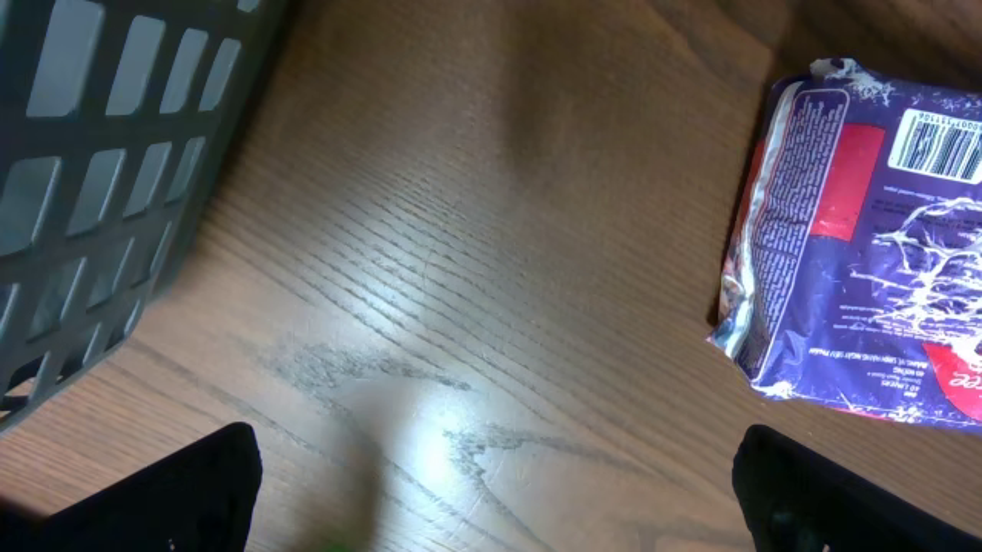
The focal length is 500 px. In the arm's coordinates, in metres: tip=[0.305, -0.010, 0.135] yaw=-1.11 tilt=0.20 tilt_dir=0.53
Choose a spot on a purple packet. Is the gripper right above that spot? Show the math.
Purple packet: pixel (847, 331)
Spot straight below the gripper: (498, 269)
Offset right in the picture ≈ 0.127 m
Offset up in the picture ≈ -0.007 m
Picture right, in the arm's axes = (cos(yaw), sin(yaw)) = (cos(-1.11), sin(-1.11)) = (0.445, -0.896)
Picture up, in the arm's axes = (-sin(yaw), cos(yaw)) = (0.896, 0.445)
Move = offset right × picture right + offset up × picture up = 0.127 × (0.445, -0.896) + (-0.007) × (0.896, 0.445) = (0.050, -0.117) m
New position = tip + move = (0.305, -0.010) + (0.050, -0.117) = (0.355, -0.127) m
Distance to move = √(0.050² + (-0.117)²) = 0.127 m
Lined up (within 0.02 m)? 0.127 ≥ 0.02, so no
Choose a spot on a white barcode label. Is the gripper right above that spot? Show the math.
White barcode label: pixel (936, 151)
Spot straight below the gripper: (498, 269)
Offset right in the picture ≈ 0.147 m
Offset up in the picture ≈ 0.057 m
Picture right, in the arm's axes = (cos(yaw), sin(yaw)) = (cos(-1.11), sin(-1.11)) = (0.445, -0.896)
Picture up, in the arm's axes = (-sin(yaw), cos(yaw)) = (0.896, 0.445)
Move = offset right × picture right + offset up × picture up = 0.147 × (0.445, -0.896) + 0.057 × (0.896, 0.445) = (0.116, -0.106) m
New position = tip + move = (0.305, -0.010) + (0.116, -0.106) = (0.421, -0.116) m
Distance to move = √(0.116² + (-0.106)²) = 0.157 m
Lined up (within 0.02 m)? 0.157 ≥ 0.02, so no
